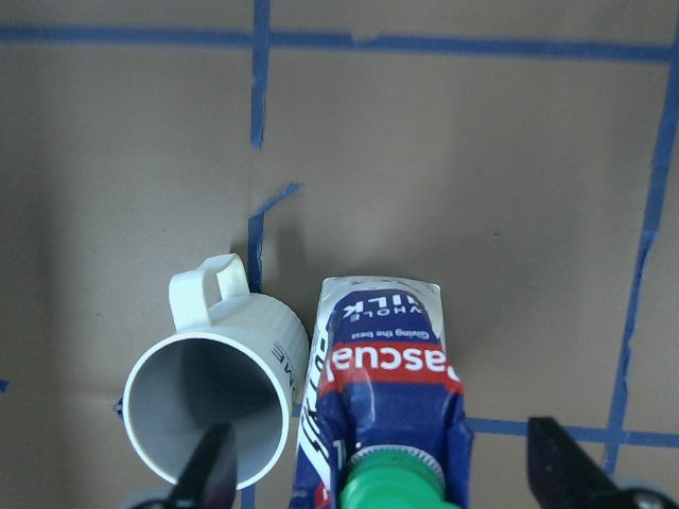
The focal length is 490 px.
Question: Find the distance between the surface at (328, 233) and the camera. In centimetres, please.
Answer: Roughly 31.8 centimetres from the viewpoint.

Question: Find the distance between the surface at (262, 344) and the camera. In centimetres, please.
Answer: Roughly 24.9 centimetres from the viewpoint.

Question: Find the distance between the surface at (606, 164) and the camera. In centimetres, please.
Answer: Roughly 29.8 centimetres from the viewpoint.

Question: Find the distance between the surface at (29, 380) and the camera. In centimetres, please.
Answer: Roughly 35.4 centimetres from the viewpoint.

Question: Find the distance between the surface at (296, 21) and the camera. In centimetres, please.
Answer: Roughly 29.6 centimetres from the viewpoint.

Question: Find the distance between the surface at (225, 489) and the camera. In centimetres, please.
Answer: Roughly 13.3 centimetres from the viewpoint.

